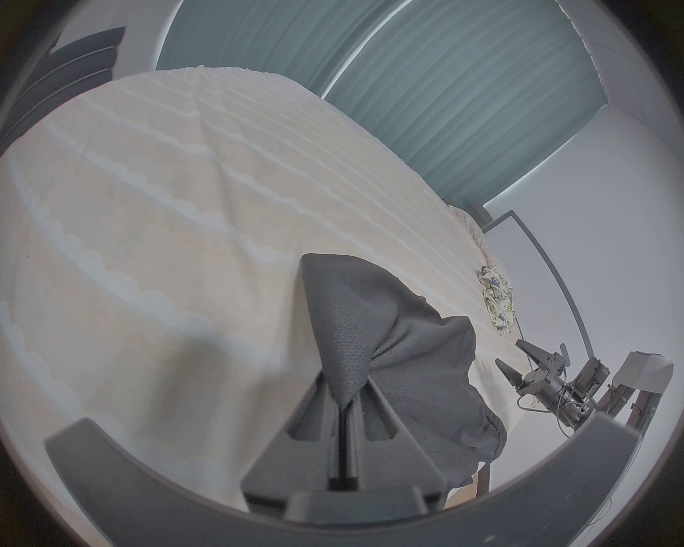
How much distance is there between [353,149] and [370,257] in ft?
1.389

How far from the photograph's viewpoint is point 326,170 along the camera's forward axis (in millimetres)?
296

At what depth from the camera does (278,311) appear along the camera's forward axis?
130 millimetres

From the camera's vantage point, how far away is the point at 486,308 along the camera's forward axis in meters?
0.540

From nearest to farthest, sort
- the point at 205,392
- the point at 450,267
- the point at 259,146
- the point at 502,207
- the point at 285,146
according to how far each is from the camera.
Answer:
the point at 205,392
the point at 259,146
the point at 285,146
the point at 450,267
the point at 502,207

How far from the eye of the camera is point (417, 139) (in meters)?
1.216

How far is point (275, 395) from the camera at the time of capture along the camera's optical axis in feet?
0.322

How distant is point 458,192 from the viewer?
1574 millimetres

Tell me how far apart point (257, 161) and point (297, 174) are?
5.7 centimetres

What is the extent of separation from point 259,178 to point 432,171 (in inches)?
68.39

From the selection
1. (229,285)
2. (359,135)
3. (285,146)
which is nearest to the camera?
(229,285)

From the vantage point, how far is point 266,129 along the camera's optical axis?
25.5cm

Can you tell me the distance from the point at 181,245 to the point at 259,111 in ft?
1.191

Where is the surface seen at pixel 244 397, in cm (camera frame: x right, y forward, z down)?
(-5.6, 8.8, 7.2)

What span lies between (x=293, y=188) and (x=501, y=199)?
2.132 metres

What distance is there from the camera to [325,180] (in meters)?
0.274

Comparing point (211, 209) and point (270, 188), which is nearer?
point (211, 209)

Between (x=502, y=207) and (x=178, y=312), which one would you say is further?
(x=502, y=207)

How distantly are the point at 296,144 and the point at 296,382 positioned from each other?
1.158ft

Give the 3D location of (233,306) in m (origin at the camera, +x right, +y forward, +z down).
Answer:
(-0.071, 0.111, 0.021)

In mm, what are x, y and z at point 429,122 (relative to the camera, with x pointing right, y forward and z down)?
(679, 1096, -1163)

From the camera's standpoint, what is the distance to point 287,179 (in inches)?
8.48

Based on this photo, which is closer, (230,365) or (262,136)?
(230,365)
